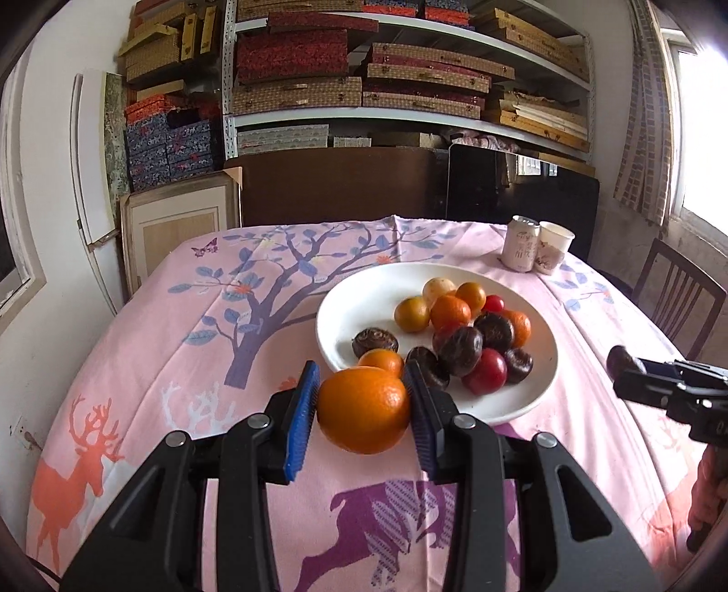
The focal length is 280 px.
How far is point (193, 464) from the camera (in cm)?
6.0
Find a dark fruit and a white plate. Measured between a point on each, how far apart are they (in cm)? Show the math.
Dark fruit: at (372, 338), depth ≈ 25.4 cm
White plate: at (365, 301), depth ≈ 33.1 cm
Gap in the image plane ≈ 3.4 cm
Depth gap = 33.1 − 25.4 = 7.7 cm
Distance = √(gap in the image plane² + depth gap²) = √(3.4² + 7.7²) = 8.4 cm
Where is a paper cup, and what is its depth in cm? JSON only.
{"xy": [554, 239], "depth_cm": 39.3}
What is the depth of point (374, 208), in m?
1.132
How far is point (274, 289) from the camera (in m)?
0.374
